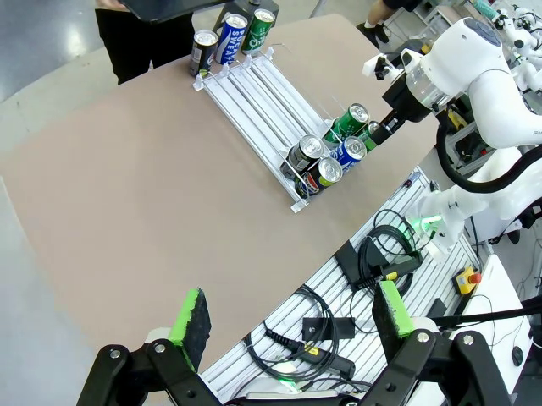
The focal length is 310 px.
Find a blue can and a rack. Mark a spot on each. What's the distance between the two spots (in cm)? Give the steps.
Blue can: at (351, 151), depth ≈ 57.7 cm
Rack: at (264, 106), depth ≈ 70.8 cm
Offset across the image ≈ 21.6 cm
Depth offset = 70.8 − 57.7 = 13.1 cm
Distance = √(offset across the image² + depth offset²) = √(21.6² + 13.1²) = 25.3 cm
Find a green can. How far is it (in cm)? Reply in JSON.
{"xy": [352, 122], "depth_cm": 61.8}
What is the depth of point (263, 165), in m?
0.665
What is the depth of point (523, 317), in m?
0.962
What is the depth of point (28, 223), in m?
0.463
